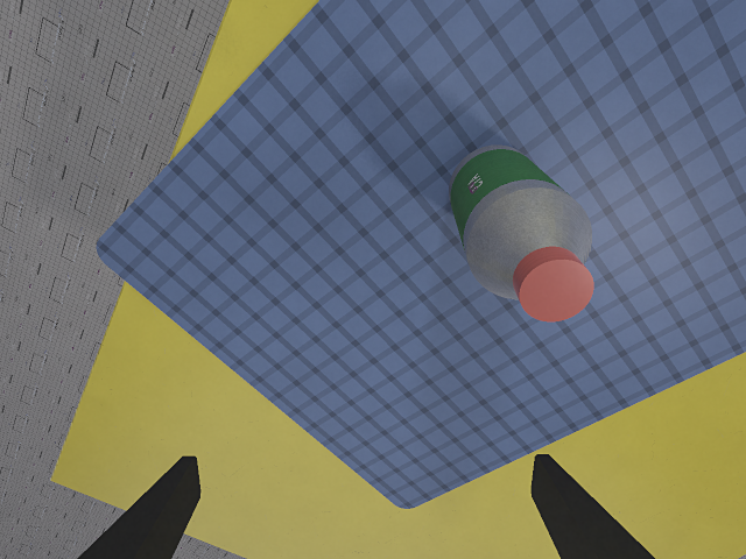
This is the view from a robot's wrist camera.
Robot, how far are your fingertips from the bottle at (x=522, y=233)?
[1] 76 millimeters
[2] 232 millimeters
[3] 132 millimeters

3

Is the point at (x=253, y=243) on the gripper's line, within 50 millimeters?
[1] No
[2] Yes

1

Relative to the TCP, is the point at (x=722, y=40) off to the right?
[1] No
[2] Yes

2

